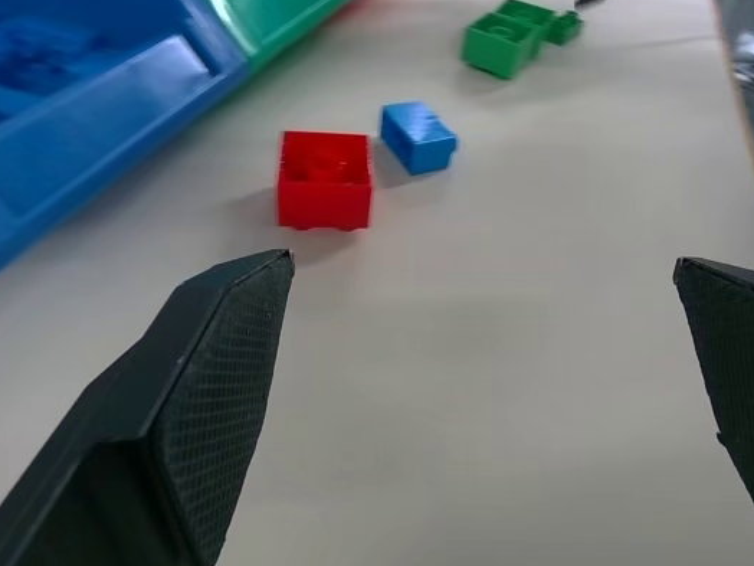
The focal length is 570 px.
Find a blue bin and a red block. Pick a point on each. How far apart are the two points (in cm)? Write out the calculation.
Blue bin: at (108, 46), depth ≈ 21.1 cm
Red block: at (325, 169), depth ≈ 19.2 cm
Offset across the image ≈ 9.9 cm
Depth offset = 21.1 − 19.2 = 1.9 cm
Straight-line distance = √(offset across the image² + depth offset²) = √(9.9² + 1.9²) = 10.1 cm
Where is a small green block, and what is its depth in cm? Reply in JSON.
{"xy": [566, 26], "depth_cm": 34.0}
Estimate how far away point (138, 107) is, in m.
0.17
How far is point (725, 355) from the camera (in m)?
0.09
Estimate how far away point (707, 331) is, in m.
0.09
